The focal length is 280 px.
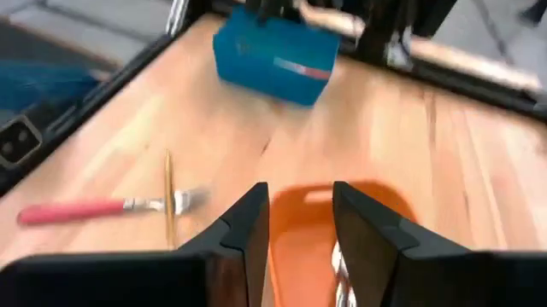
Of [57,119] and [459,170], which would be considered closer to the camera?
[57,119]

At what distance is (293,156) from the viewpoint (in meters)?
0.385

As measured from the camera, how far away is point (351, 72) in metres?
0.543

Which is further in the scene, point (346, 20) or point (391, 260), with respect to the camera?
point (346, 20)

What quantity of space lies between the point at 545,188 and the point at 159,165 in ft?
1.881

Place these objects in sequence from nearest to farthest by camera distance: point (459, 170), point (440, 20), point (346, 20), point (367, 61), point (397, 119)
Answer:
point (459, 170) → point (397, 119) → point (367, 61) → point (346, 20) → point (440, 20)

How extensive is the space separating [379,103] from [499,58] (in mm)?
2871

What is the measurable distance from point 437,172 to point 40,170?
0.516 m

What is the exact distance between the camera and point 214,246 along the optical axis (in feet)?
0.200

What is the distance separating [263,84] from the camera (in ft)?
1.441

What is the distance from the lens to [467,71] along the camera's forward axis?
0.593 meters

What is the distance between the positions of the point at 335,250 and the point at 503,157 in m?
0.369

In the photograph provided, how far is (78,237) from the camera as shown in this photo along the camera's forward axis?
0.902ft

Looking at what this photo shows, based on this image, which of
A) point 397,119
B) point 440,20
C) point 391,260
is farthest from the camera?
point 440,20

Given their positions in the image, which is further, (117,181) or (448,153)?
(448,153)

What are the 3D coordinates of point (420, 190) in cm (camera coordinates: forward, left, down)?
(38.5, -20.7, 5.3)

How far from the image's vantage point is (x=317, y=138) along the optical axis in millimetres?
414

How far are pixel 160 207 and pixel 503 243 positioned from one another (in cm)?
42.7

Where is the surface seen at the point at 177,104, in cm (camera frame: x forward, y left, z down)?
(40.8, 13.9, -7.1)

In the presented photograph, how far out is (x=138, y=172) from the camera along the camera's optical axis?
1.081 ft

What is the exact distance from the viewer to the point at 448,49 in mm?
655

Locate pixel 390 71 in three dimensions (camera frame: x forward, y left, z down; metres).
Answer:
(0.562, -0.240, -0.166)

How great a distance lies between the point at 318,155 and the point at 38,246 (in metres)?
0.328
